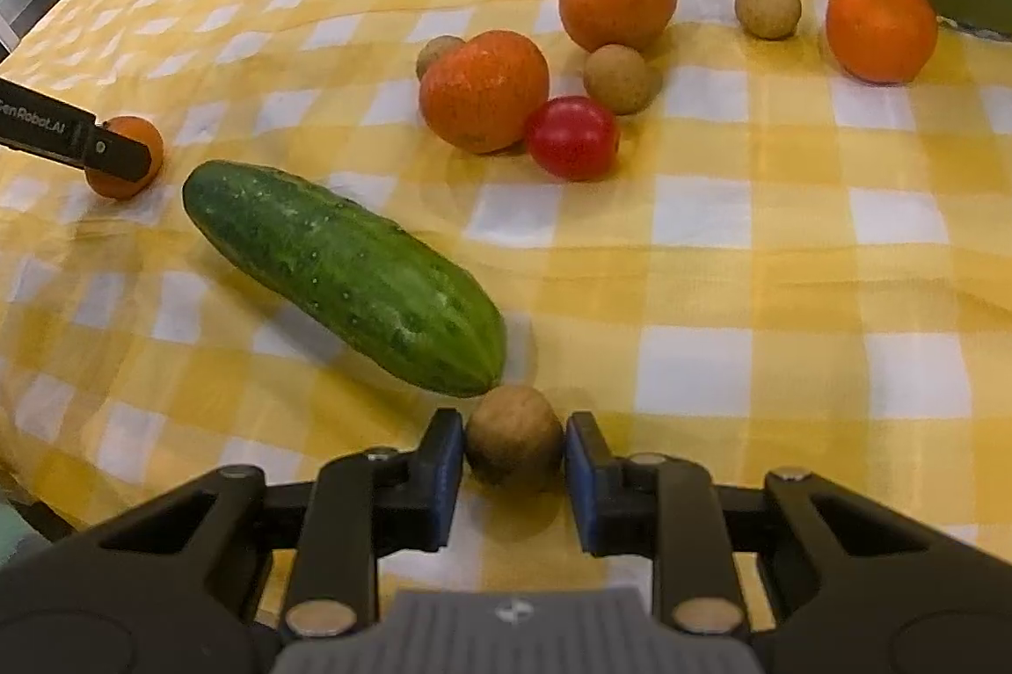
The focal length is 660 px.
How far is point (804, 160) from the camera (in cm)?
19.8
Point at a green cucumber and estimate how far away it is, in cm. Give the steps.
Location: (347, 264)
Edges: (316, 320), (385, 217)
Apparent size = sqrt((385 - 316)^2 + (320 - 217)^2) = 124 px
Actual size ≈ 3.6 cm
Distance = focal length * actual size / apparent size = 660 * 3.6 / 124 = 19.2 cm
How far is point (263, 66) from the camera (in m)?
0.32
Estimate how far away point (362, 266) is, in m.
0.17
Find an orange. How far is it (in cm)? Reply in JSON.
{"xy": [879, 23], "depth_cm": 18.9}
